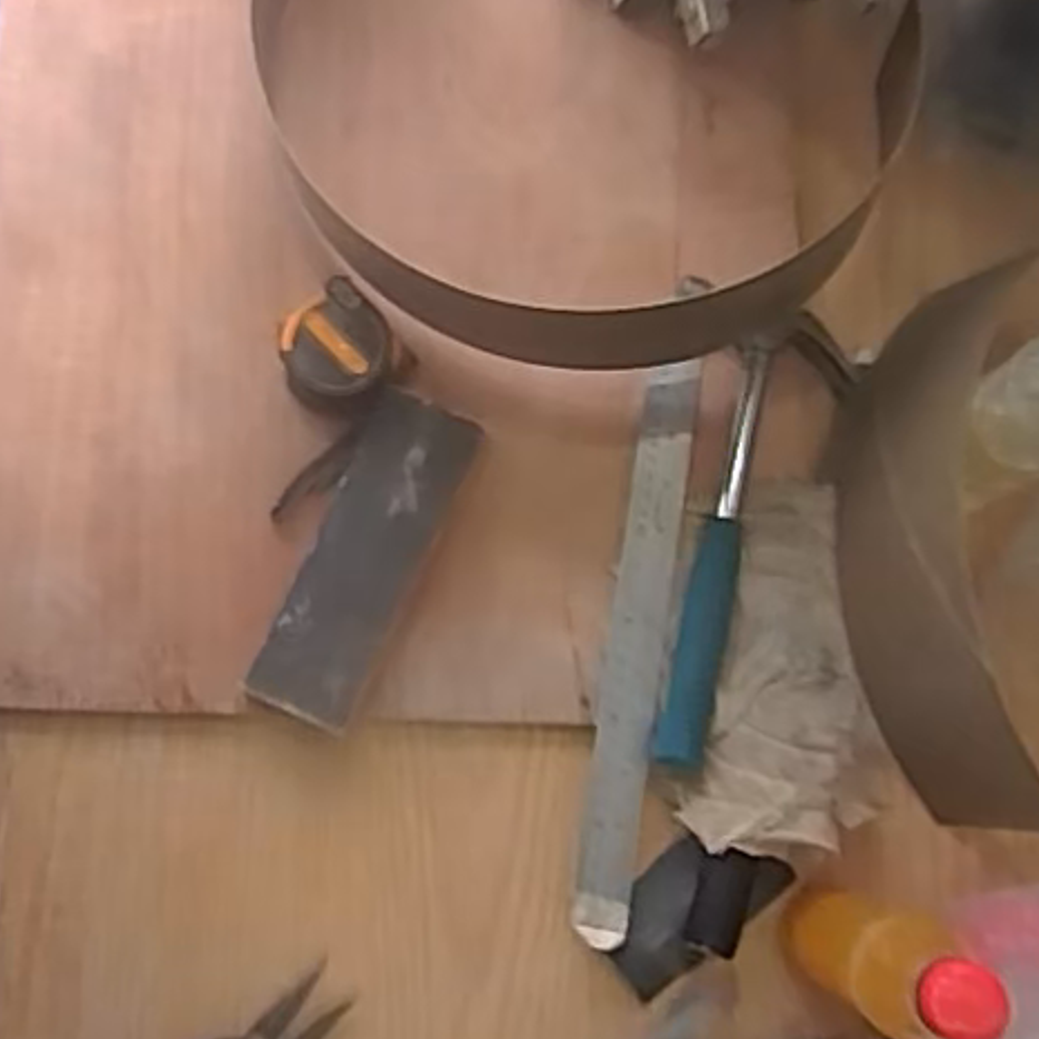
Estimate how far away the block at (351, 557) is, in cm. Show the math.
Edge pixels: (432, 402), (288, 715)
Actual size parallel to the image plane ≈ 17.9 cm
Size in the image = √((432 - 288)² + (715 - 402)²) = 345 px
Focal length ≈ 1280 px
Distance = focal length · actual size / size in the image = 1280 · 17.9 / 345 = 66.4 cm
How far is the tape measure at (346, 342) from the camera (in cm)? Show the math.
Edge pixels: (291, 391), (382, 312)
Actual size parallel to the image plane ≈ 6.4 cm
Size in the image = √((382 - 291)² + (391 - 312)²) = 121 px
Distance = focal length · actual size / size in the image = 1280 · 6.4 / 121 = 67.7 cm
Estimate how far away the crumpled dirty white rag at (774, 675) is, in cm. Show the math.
Edge pixels: (831, 487), (743, 854)
Actual size parallel to the image plane ≈ 19.0 cm
Size in the image = √((831 - 743)² + (854 - 487)²) = 377 px
Distance = focal length · actual size / size in the image = 1280 · 19.0 / 377 = 64.5 cm
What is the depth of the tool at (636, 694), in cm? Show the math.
Edge pixels: (673, 365), (592, 948)
Actual size parallel to the image plane ≈ 30.5 cm
Size in the image = √((673 - 592)² + (948 - 365)²) = 589 px
Distance = focal length · actual size / size in the image = 1280 · 30.5 / 589 = 66.3 cm
